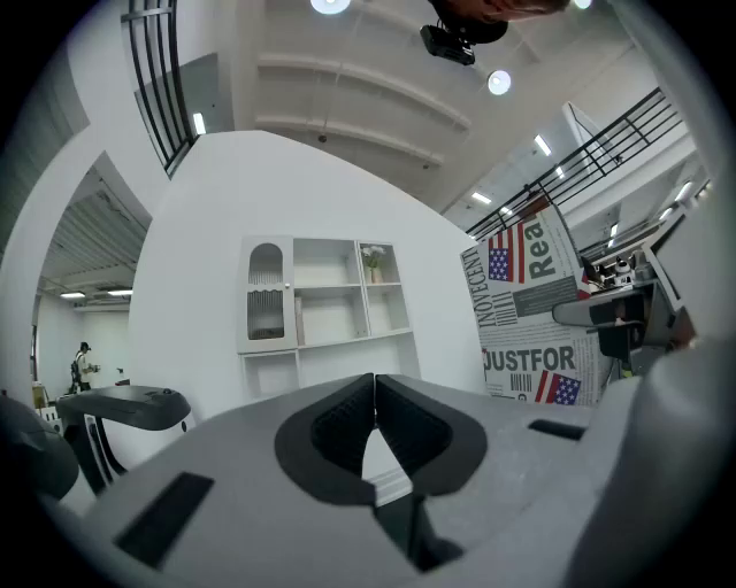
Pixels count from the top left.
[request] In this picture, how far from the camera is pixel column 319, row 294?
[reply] 105.6 cm
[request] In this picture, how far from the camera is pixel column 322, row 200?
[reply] 137.5 cm
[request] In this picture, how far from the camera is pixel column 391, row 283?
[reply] 111.2 cm
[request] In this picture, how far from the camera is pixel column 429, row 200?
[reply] 478.8 cm
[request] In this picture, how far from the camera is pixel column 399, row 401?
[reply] 8.1 cm
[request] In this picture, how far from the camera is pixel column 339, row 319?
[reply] 115.2 cm
